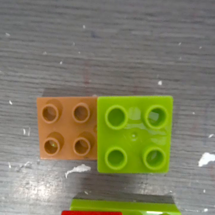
**Question:** Determine whether the lime green square brick seen at (135, 133) is wider than 2 cm. Write 1 for yes and 0 for no.
**Answer:** 1

**Question:** What's the depth of the tan square brick seen at (66, 128) in this frame? Round it.
**Answer:** 10 cm

**Question:** Distance of the lime green square brick seen at (135, 133) relative to the tan square brick seen at (66, 128)? Round it.
**Answer:** 4 cm

